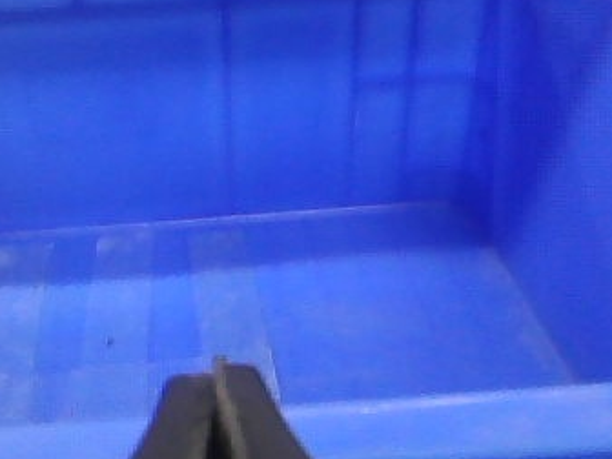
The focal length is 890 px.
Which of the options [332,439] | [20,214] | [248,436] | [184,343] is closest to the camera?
[248,436]

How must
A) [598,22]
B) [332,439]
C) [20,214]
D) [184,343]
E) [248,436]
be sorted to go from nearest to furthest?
1. [248,436]
2. [332,439]
3. [598,22]
4. [184,343]
5. [20,214]

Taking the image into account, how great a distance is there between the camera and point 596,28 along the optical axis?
13.73 inches

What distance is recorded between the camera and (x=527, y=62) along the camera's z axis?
0.403 m

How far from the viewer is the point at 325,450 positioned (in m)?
0.142

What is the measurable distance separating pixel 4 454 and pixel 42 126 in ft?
1.007

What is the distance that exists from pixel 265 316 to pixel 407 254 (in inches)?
3.27

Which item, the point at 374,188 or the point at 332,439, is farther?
the point at 374,188

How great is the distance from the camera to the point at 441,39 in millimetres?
428

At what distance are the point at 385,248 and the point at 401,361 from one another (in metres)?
0.080

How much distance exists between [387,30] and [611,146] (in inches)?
4.87

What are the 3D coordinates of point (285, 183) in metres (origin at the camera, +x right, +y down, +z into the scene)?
(-0.011, -0.024, 0.459)

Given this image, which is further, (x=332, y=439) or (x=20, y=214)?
(x=20, y=214)

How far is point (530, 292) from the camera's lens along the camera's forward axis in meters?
0.414

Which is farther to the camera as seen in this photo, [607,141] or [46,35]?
[46,35]

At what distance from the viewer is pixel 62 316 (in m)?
0.406

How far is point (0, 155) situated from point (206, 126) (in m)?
0.103

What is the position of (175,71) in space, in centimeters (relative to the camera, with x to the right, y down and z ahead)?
(-6.2, -7.5, 41.7)

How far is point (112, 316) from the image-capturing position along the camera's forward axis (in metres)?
0.405

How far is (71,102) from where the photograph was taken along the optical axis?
1.370 ft

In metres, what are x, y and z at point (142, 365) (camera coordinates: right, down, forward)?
(-0.070, 0.058, 0.381)

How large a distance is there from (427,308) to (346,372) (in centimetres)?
5.7

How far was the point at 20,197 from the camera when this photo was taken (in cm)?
44.2
